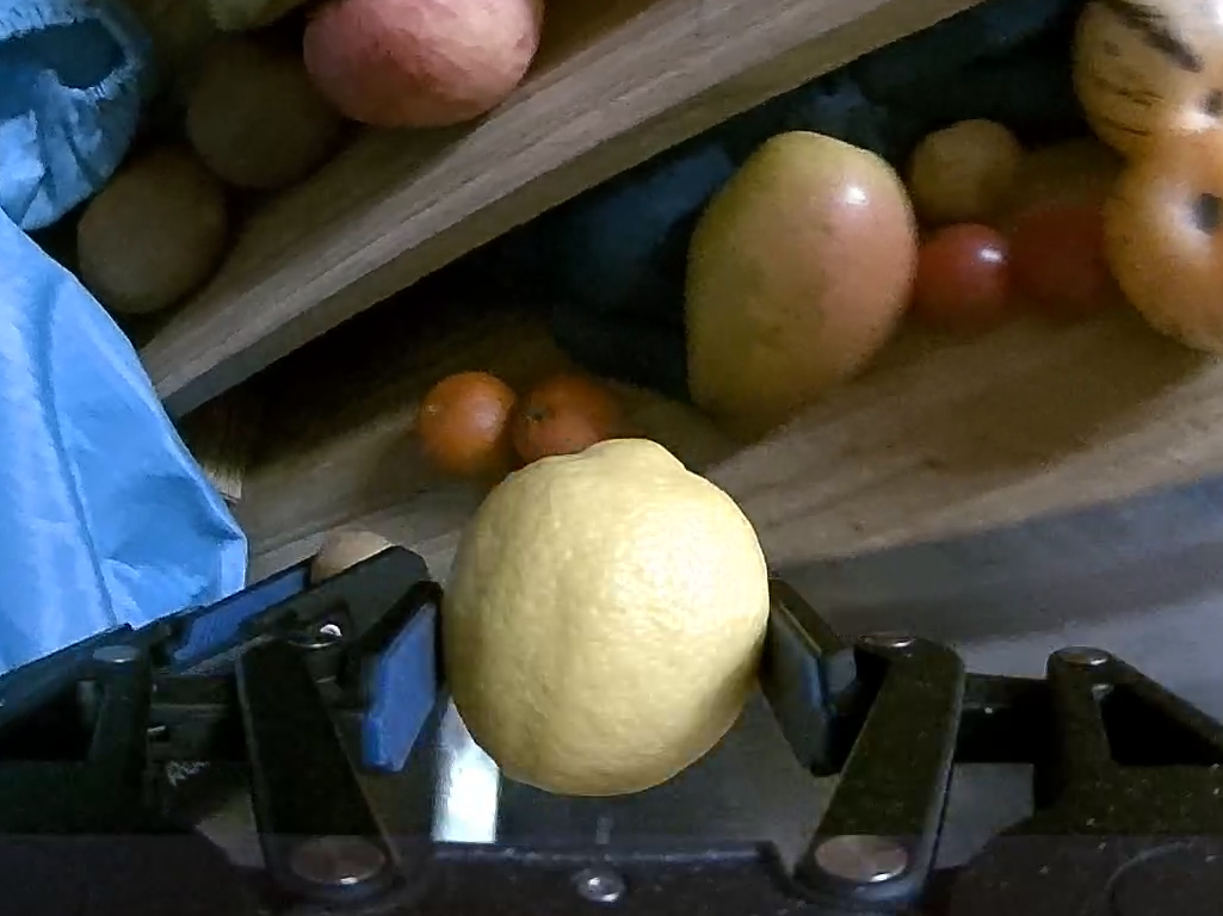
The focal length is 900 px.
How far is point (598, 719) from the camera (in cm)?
11.2
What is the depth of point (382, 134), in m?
0.259
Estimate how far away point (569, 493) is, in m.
0.125
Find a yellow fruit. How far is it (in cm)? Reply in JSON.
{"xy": [606, 601], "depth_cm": 11.5}
